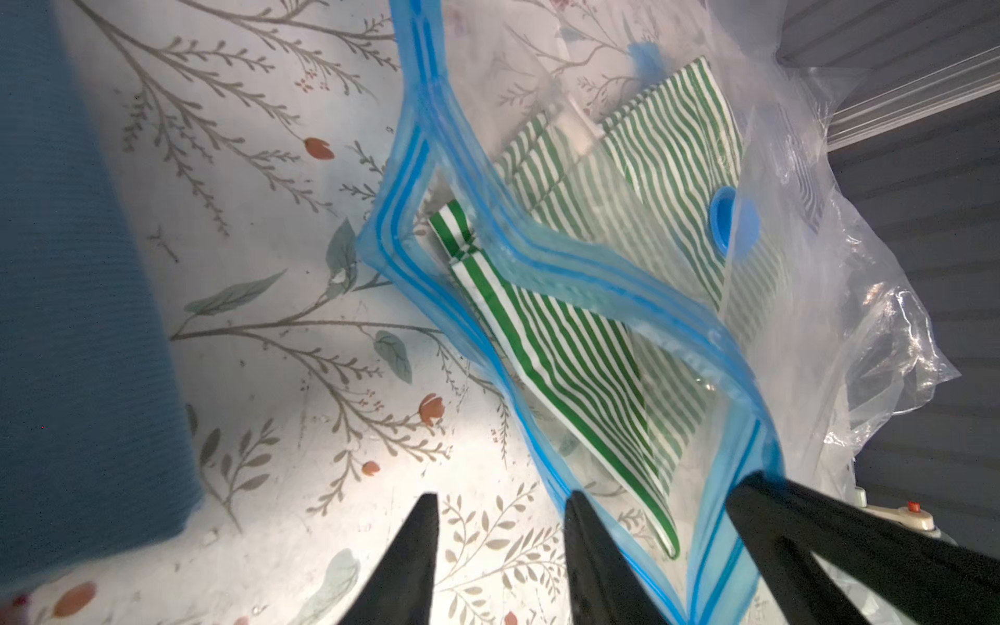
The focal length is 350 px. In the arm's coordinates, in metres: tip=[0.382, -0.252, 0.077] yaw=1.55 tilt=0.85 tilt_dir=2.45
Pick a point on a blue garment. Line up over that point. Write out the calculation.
Blue garment: at (99, 476)
Going straight down, the gripper lands at: (416, 465)
Gap right in the picture ≈ -0.080 m
Gap up in the picture ≈ 0.016 m (as if seen from straight overhead; perspective puts the point's pixel below the landing spot)
Picture right, in the arm's axes = (cos(yaw), sin(yaw)) = (cos(1.55), sin(1.55)) = (0.021, 1.000)
Picture up, in the arm's axes = (-sin(yaw), cos(yaw)) = (-1.000, 0.021)
Move = gap right · picture right + gap up · picture up = -0.080 · (0.021, 1.000) + 0.016 · (-1.000, 0.021) = (-0.018, -0.080) m
Target = tip + move = (0.382, -0.252) + (-0.018, -0.080) = (0.364, -0.332) m
Length of the move = √((-0.018)² + (-0.080)²) = 0.082 m
Lined up before the move (within 0.02 m)? 0.082 ≥ 0.02, so no
